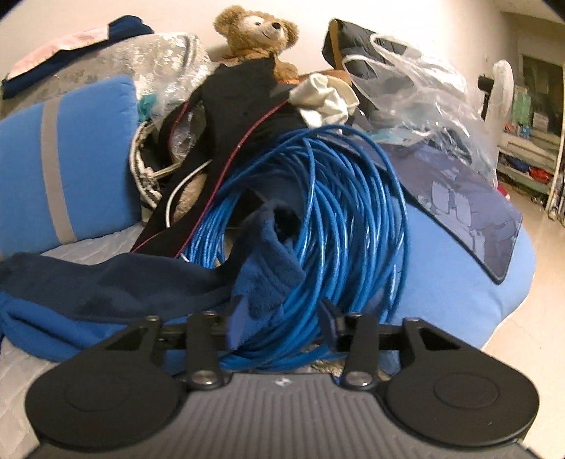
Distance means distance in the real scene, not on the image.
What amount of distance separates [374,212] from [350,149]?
0.263 feet

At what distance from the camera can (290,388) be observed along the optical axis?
0.053 metres

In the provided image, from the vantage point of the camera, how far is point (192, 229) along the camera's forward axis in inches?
12.35

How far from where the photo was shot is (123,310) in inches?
10.03

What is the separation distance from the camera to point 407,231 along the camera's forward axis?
0.627 ft

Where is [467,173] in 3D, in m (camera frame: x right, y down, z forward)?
(0.272, -0.095, 0.304)

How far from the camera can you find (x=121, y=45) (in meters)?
0.429

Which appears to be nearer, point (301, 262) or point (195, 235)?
point (301, 262)

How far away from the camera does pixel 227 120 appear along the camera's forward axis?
0.372m

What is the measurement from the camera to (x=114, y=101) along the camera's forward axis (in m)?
0.404

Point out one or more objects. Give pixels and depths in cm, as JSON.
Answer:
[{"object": "teddy bear", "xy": [257, 31], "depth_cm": 56.6}, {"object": "black strap", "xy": [229, 143], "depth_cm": 34.3}]

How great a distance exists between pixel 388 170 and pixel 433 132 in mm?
330

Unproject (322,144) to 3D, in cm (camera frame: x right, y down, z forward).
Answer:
(4.7, -10.5, 27.8)

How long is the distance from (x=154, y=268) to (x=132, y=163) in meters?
0.255

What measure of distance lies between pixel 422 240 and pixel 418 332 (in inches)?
6.87

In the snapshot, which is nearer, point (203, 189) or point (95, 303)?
point (95, 303)

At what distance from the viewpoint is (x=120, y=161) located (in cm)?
43.2

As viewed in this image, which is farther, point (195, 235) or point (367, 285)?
point (195, 235)
